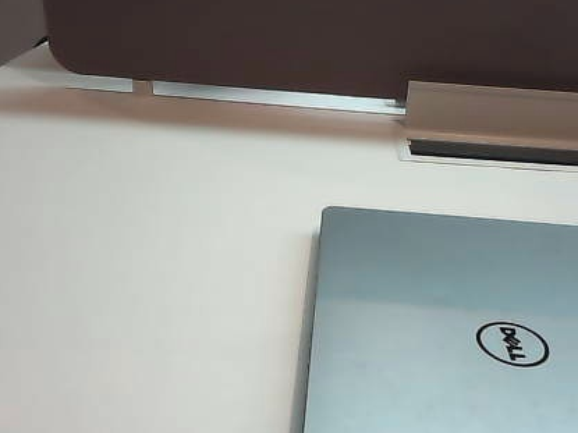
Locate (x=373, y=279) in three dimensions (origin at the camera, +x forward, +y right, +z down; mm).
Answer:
(411, 56, 41)

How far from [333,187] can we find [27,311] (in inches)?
11.71

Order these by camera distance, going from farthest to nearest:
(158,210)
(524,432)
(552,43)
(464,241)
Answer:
(552,43), (158,210), (464,241), (524,432)

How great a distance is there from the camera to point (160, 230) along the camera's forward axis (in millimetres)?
503

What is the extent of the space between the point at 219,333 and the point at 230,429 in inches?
3.15

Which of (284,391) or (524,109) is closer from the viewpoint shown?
(284,391)

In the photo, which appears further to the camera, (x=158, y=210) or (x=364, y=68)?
(x=364, y=68)

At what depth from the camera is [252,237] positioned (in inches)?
19.66

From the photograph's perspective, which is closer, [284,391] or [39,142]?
[284,391]

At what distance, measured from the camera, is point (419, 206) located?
1.878 ft

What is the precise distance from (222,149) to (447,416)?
1.441 ft

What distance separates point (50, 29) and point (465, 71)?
1.653 ft

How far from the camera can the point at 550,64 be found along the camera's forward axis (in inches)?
29.54

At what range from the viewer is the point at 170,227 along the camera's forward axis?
0.508 metres

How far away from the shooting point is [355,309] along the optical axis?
37.8 centimetres

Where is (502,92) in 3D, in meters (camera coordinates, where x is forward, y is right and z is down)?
(0.749, 0.256, -0.149)

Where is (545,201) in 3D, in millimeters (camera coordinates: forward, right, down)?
(595, 248, -15)

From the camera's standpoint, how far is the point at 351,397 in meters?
0.309

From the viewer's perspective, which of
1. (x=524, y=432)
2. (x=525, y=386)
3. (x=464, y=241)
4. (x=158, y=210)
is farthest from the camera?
(x=158, y=210)

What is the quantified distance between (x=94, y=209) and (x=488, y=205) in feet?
1.144

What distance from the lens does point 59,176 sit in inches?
23.34

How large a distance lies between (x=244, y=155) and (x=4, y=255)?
0.272m

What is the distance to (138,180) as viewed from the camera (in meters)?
0.592
